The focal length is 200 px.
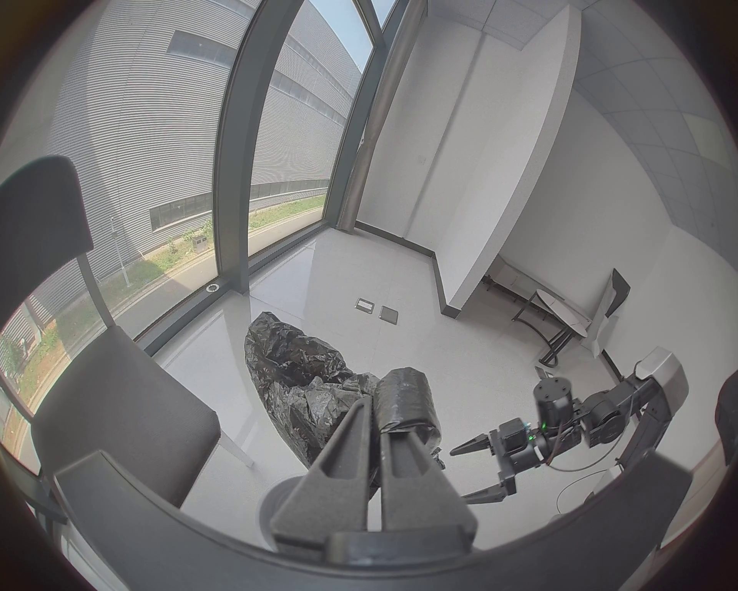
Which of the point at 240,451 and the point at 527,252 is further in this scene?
the point at 527,252

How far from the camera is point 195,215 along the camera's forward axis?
0.671 m

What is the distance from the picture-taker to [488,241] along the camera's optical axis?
116.2 cm

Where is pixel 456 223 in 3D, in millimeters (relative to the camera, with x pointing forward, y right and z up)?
(1985, 950, 795)

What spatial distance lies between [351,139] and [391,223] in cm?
109.7

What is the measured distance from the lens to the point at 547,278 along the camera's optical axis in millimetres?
2097

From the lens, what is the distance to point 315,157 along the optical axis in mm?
1437

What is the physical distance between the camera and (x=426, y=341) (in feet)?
3.963

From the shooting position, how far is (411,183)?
2.103 meters

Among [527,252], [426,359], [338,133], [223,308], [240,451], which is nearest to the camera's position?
[240,451]

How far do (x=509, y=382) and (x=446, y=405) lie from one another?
62.3cm

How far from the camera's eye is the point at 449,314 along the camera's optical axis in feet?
4.978

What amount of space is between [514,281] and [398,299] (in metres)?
1.713

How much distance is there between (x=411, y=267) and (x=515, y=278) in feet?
4.440

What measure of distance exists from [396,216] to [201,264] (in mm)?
2109

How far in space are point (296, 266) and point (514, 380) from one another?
177.3 cm

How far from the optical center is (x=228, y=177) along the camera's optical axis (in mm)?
664

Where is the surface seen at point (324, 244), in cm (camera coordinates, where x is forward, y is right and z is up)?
(182.6, -41.6, 49.5)

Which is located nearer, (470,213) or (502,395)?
(502,395)

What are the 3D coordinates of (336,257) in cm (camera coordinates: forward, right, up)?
(168.9, -27.7, 33.6)

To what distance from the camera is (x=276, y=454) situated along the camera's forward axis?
0.516m

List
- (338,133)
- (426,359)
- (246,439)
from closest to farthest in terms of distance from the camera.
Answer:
(246,439), (426,359), (338,133)

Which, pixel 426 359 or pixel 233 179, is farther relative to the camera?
pixel 426 359
